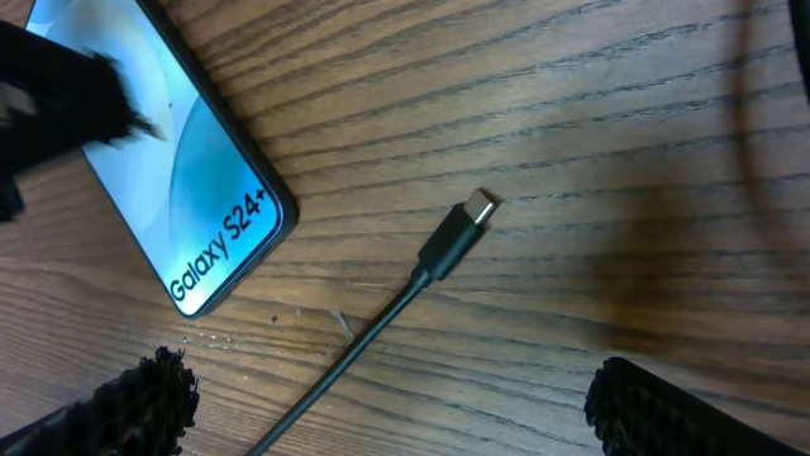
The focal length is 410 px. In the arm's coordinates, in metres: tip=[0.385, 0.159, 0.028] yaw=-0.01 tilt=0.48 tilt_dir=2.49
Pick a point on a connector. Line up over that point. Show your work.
Connector: pixel (453, 238)
Spot straight below the gripper: (445, 324)
Gap right in the image ≈ 0.004 m
Gap up in the image ≈ 0.028 m
Image right, in the arm's axes = (cos(yaw), sin(yaw)) = (cos(-0.01), sin(-0.01)) = (1.000, -0.010)
Image up, in the arm's axes = (-sin(yaw), cos(yaw)) = (0.010, 1.000)
Move = gap right * image right + gap up * image up = 0.004 * (1.000, -0.010) + 0.028 * (0.010, 1.000) = (0.004, 0.028) m
New position = tip + move = (0.385, 0.159) + (0.004, 0.028) = (0.389, 0.187) m
Distance to move = sqrt(0.004^2 + 0.028^2) = 0.028 m
Lined up to begin with (within 0.02 m)? 0.028 >= 0.02, so no
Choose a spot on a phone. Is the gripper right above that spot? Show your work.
Phone: pixel (198, 191)
Spot straight below the gripper: (445, 324)
Gap right in the image ≈ -0.094 m
Gap up in the image ≈ 0.039 m
Image right, in the arm's axes = (cos(yaw), sin(yaw)) = (cos(-0.01), sin(-0.01)) = (1.000, -0.010)
Image up, in the arm's axes = (-sin(yaw), cos(yaw)) = (0.010, 1.000)
Move = gap right * image right + gap up * image up = -0.094 * (1.000, -0.010) + 0.039 * (0.010, 1.000) = (-0.094, 0.040) m
New position = tip + move = (0.385, 0.159) + (-0.094, 0.040) = (0.291, 0.199) m
Distance to move = sqrt((-0.094)^2 + 0.040^2) = 0.102 m
Lined up (within 0.02 m)? 0.102 >= 0.02, so no
